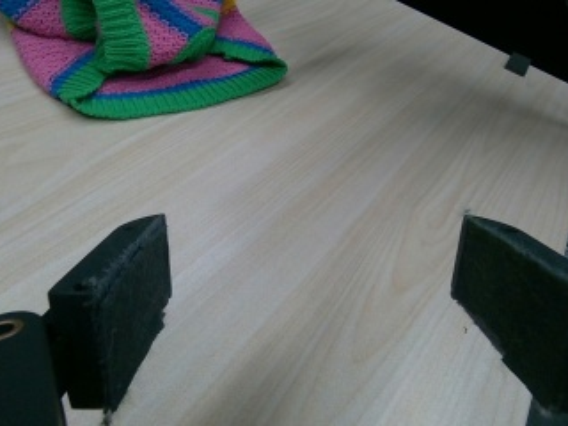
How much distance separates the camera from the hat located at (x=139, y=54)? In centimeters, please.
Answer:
approximately 22.3 cm
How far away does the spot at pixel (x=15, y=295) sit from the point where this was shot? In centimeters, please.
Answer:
approximately 14.5 cm
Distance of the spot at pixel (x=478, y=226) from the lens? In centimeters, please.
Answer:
approximately 8.7 cm
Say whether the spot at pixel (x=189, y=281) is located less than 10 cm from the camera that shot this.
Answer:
no
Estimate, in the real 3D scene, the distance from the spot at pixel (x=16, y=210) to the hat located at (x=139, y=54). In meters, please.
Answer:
approximately 0.112 m
